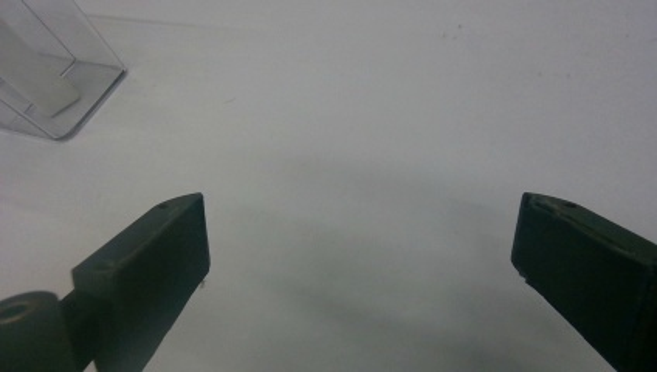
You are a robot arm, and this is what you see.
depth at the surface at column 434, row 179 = 0.14 m.
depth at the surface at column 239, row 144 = 0.17 m.
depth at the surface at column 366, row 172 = 0.15 m.
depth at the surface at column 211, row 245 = 0.14 m.
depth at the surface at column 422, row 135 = 0.16 m.
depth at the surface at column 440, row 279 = 0.12 m.
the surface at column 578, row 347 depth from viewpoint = 0.10 m.
